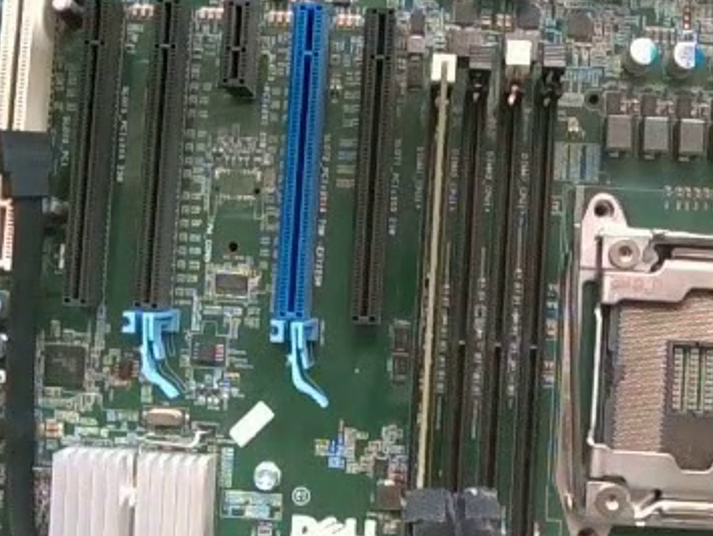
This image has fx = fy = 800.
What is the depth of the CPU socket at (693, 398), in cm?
22.6
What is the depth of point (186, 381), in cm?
23.0
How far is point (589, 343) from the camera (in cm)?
22.8
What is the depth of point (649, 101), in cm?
23.1
